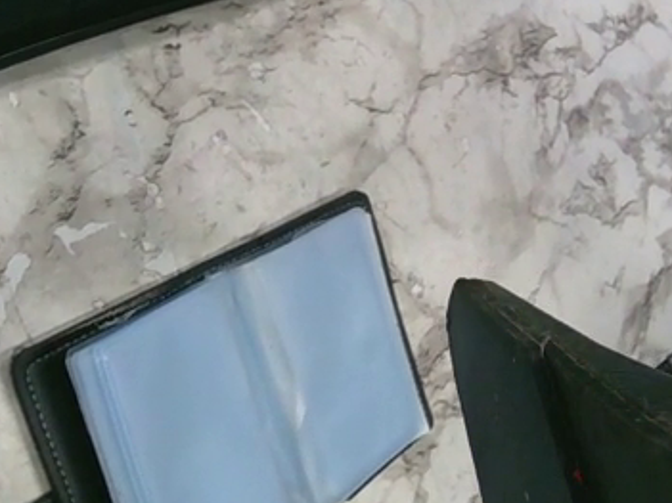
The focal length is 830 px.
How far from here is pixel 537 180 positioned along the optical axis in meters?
0.44

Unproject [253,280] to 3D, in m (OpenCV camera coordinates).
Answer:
(-0.029, 0.009, 0.285)

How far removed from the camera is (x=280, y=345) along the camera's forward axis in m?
0.29

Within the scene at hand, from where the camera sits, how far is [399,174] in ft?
1.19

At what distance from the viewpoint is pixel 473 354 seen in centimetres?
14.1

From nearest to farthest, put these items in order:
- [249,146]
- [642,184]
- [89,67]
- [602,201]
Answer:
[89,67] → [249,146] → [602,201] → [642,184]

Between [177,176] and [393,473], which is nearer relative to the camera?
[177,176]

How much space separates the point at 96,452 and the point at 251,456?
59mm

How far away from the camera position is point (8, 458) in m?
0.23

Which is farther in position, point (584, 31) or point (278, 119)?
point (584, 31)

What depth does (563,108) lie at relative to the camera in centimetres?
47.1

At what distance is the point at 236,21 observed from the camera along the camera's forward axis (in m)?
0.30

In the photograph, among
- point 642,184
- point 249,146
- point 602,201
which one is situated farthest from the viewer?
point 642,184

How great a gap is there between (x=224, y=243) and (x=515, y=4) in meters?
0.24

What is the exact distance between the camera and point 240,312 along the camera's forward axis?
279 mm

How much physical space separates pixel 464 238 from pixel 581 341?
27.8 centimetres

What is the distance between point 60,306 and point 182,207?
0.06 meters

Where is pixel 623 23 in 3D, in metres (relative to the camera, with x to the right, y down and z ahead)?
(0.179, -0.144, 0.535)

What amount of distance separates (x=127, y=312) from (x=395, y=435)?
127 mm

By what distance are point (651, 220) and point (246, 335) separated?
34.6 centimetres

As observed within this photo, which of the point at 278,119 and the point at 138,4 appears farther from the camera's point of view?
the point at 278,119

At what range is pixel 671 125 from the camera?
572mm

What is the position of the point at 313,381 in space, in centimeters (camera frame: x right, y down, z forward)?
(-0.9, 4.6, 29.9)
